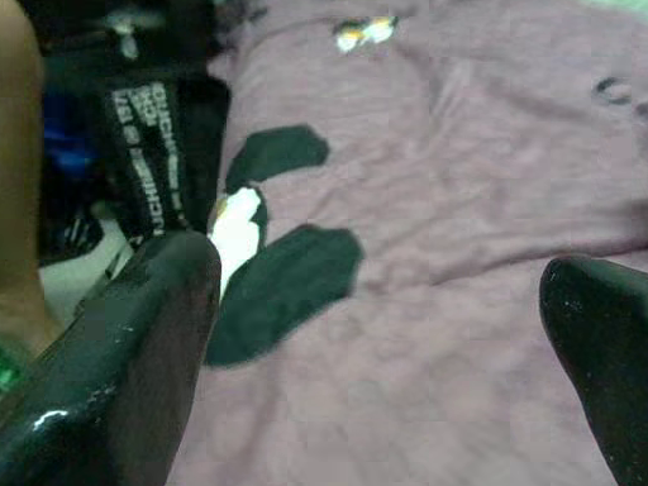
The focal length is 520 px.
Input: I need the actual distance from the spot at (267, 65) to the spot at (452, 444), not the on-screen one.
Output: Around 51.7 centimeters.
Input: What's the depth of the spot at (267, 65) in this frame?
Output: That's 59.8 centimeters.
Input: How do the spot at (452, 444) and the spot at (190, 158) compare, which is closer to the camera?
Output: Pretty sure it's the spot at (452, 444).
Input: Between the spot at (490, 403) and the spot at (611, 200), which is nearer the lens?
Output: The spot at (490, 403) is closest.
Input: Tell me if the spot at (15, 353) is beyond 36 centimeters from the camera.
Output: yes
